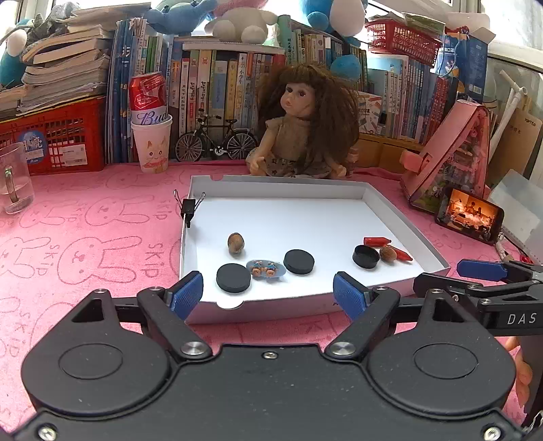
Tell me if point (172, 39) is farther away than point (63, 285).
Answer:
yes
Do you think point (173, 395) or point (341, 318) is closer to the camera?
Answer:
point (173, 395)
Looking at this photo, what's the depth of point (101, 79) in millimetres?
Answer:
346
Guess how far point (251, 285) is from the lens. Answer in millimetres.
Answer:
242
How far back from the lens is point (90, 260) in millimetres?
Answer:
228
